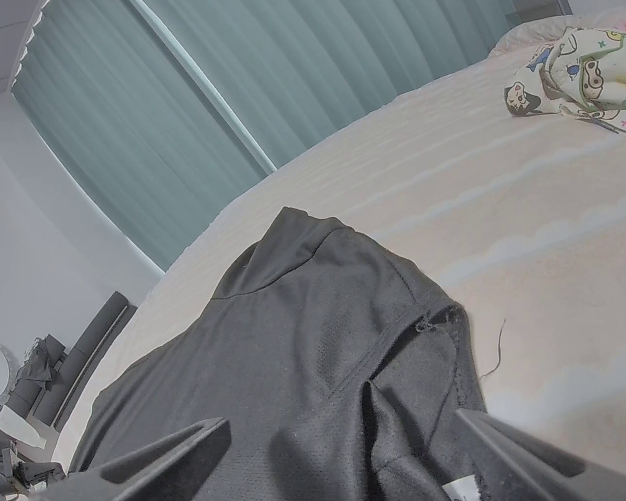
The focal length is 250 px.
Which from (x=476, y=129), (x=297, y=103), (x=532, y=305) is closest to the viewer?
(x=532, y=305)

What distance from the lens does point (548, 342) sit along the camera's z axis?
7.0cm

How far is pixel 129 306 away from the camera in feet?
6.22

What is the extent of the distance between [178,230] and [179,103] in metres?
0.99

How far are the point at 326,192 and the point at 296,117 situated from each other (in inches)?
47.25

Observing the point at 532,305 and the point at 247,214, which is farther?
the point at 247,214

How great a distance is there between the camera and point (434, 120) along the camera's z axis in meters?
0.40

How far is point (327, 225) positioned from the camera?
24.4cm

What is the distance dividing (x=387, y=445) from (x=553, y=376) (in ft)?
0.22

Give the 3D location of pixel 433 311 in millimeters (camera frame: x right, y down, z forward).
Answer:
(54, 26, 103)

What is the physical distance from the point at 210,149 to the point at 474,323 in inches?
70.58

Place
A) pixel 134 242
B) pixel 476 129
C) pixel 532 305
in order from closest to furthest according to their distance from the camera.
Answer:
pixel 532 305 < pixel 476 129 < pixel 134 242

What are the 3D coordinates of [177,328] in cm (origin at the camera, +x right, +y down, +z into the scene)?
(-20.5, 11.0, 34.5)

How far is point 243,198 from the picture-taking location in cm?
121.3

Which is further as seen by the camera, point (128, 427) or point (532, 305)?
point (128, 427)

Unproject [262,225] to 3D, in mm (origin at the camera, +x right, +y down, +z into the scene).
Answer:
(-96, -48, 486)

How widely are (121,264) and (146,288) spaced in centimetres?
32.1

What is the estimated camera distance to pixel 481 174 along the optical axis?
7.27 inches

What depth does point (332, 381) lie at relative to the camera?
0.12m

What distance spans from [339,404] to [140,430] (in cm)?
22.8

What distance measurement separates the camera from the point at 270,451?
0.322 feet

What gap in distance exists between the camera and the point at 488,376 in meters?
0.08

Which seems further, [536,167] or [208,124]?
[208,124]
